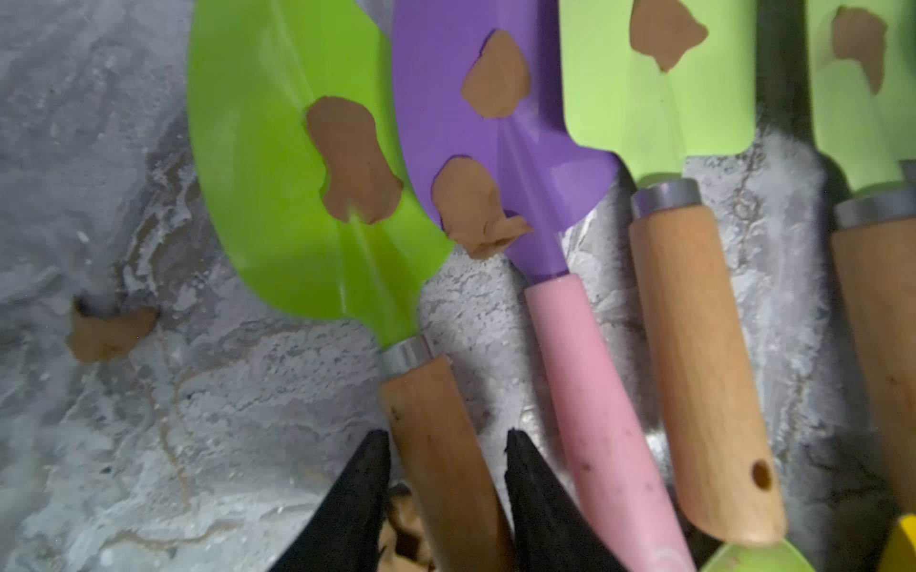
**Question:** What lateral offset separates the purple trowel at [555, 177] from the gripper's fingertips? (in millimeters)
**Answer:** About 34 millimetres right, I think.

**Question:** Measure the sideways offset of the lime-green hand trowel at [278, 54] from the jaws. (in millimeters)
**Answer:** Approximately 50 millimetres left.

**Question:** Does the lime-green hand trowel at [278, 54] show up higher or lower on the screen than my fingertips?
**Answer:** In the picture, the lime-green hand trowel at [278, 54] appears higher than the fingertips.

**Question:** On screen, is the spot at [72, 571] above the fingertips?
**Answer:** No.

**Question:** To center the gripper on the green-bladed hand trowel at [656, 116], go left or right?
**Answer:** Right for the green-bladed hand trowel at [656, 116].

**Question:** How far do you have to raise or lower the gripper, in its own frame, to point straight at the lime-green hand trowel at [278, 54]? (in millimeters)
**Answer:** Looks like 99 millimetres up.

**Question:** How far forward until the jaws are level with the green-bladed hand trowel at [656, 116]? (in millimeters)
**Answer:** 49 millimetres along the approach axis.

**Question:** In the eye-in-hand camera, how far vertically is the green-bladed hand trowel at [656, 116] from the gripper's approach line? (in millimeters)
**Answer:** Target offset 83 millimetres up.

